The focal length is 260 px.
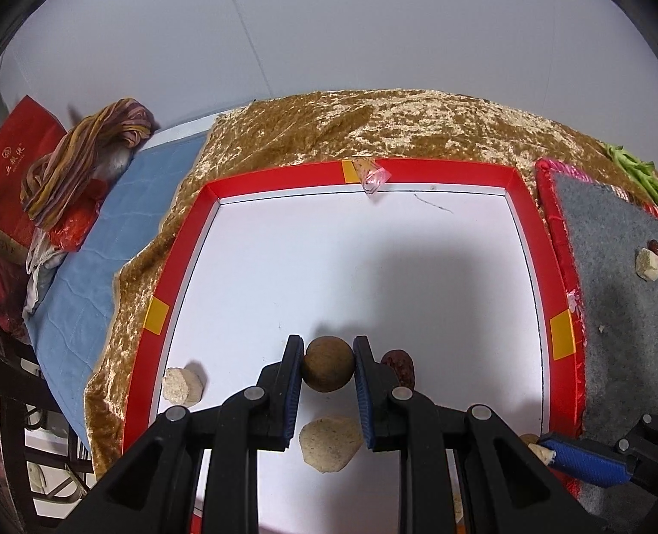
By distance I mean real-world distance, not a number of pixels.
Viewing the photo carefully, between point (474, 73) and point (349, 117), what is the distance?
0.180m

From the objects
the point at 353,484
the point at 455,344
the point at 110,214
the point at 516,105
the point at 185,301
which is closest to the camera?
the point at 353,484

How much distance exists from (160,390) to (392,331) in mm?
174

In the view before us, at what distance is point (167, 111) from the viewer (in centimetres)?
38.6

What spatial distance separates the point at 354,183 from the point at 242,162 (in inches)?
4.94

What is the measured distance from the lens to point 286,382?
0.288ft

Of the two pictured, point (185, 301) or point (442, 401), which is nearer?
point (442, 401)

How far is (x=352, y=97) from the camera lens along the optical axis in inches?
10.77

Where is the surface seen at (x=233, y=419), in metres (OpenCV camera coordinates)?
(-0.028, 0.045, 0.065)

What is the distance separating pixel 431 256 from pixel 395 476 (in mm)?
137

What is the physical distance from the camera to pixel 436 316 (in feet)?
0.476

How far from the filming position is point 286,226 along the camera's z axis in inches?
8.10

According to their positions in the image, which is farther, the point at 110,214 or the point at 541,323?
the point at 110,214

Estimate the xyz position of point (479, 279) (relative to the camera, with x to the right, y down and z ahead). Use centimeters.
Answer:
(9.6, 0.8, 15.0)

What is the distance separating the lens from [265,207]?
22.2 cm

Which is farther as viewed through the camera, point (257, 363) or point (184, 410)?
point (257, 363)

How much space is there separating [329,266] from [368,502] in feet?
0.493

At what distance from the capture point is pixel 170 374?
0.143m

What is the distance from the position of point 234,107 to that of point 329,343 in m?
0.407

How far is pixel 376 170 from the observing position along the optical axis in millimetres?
180

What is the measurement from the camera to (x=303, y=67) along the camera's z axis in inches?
11.32

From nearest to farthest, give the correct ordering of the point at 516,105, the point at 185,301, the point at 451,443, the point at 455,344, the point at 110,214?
1. the point at 451,443
2. the point at 455,344
3. the point at 185,301
4. the point at 516,105
5. the point at 110,214

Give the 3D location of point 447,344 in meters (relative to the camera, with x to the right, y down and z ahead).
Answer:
(0.067, 0.044, 0.135)
